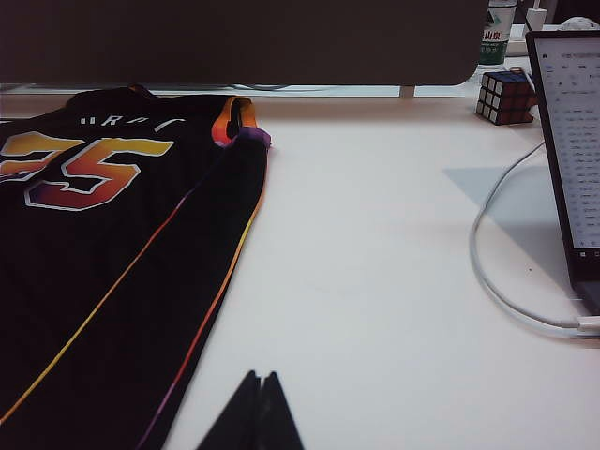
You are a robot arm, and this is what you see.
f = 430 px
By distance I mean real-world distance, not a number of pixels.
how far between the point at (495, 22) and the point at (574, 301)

~21.4 in

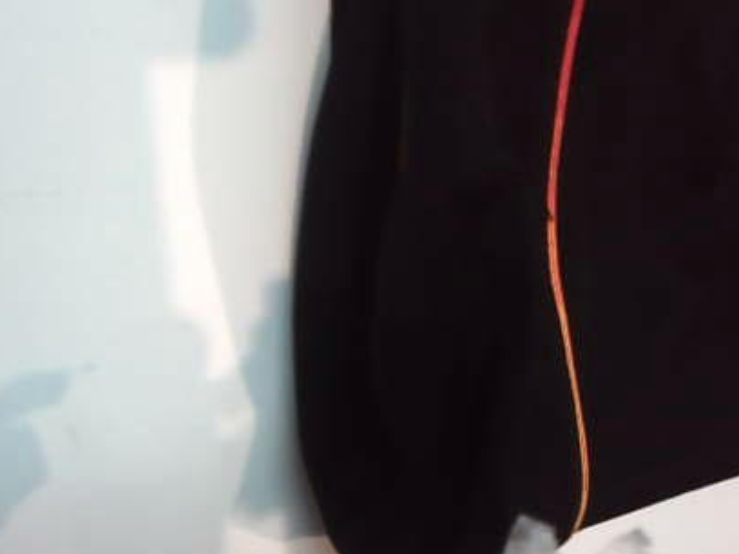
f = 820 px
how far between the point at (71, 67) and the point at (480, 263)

~3.3 in

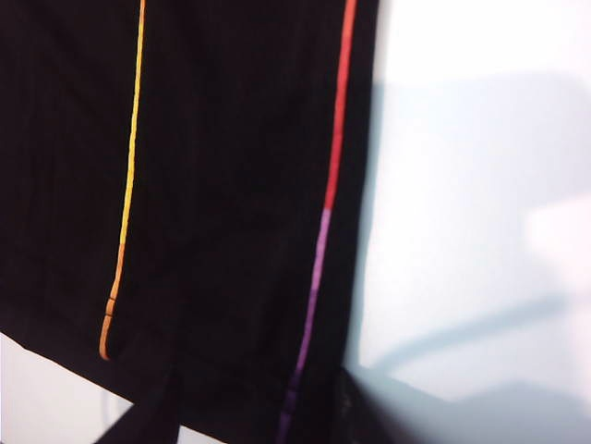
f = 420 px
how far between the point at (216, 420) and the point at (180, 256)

~2.0 in

